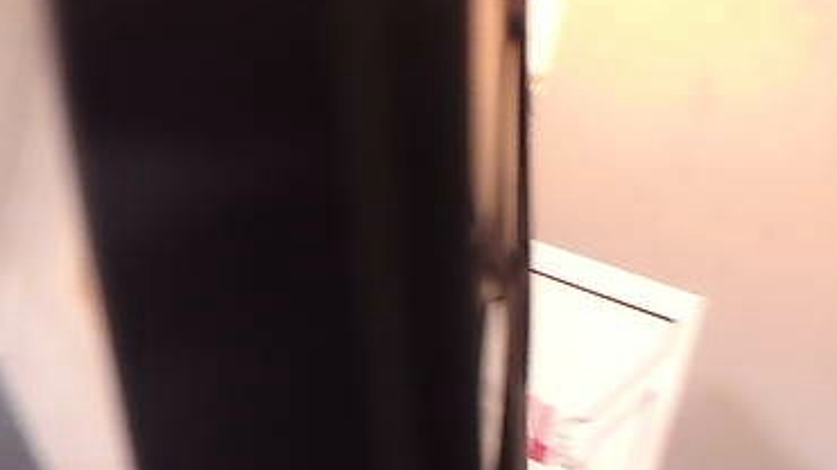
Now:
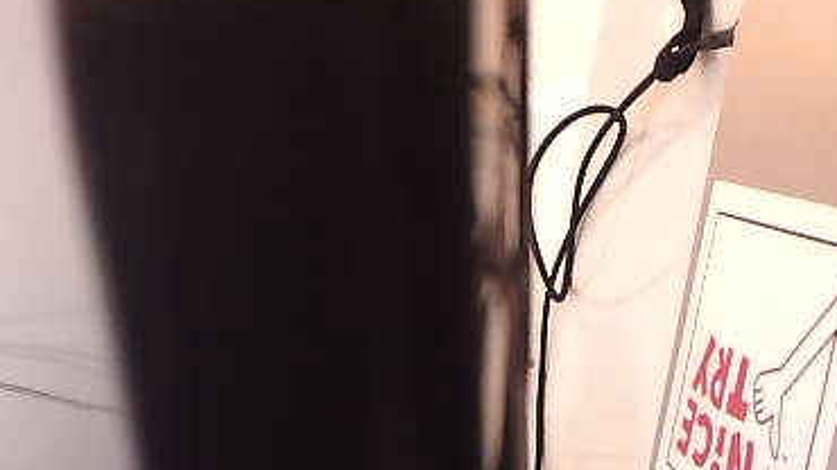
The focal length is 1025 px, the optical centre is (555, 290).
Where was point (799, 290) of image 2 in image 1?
[616, 352]
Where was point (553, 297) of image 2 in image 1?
hidden
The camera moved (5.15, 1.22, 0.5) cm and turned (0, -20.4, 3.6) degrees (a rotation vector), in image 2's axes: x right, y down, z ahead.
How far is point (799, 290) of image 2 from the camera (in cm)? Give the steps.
Same point in image 1: (616, 352)
Lens distortion: small
Corrected for the turn = (616, 352) rotated by (0, 20.4, -3.6) degrees = (1011, 341)
Parallax in x = 1011 − 799 = 212 px
Pixels from centre = 1011 − 555 = 456 px
Depth = (focal length × move right − pixels from centre × move ahead) / parallax = (1025 × 5.15 − 456 × 0.5) / 212 = (5278.75 − 228) / 212 = 5050.75 / 212 = 23.8 cm
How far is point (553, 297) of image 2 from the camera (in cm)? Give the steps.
Same point in image 1: hidden, so can't triangulate
Depth ≈ 51.3 cm
